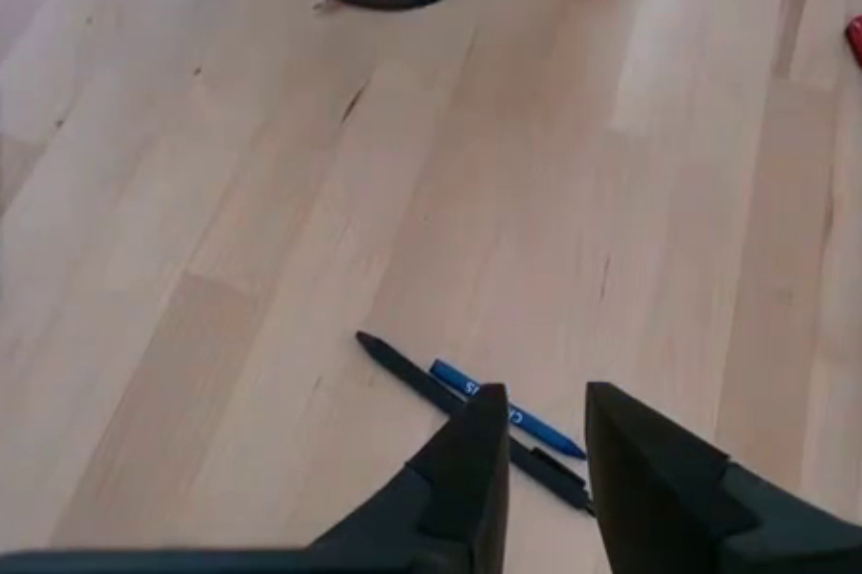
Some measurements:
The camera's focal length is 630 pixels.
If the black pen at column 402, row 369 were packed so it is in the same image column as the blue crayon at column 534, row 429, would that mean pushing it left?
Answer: no
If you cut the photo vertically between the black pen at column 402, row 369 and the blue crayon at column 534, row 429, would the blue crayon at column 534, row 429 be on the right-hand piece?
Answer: yes
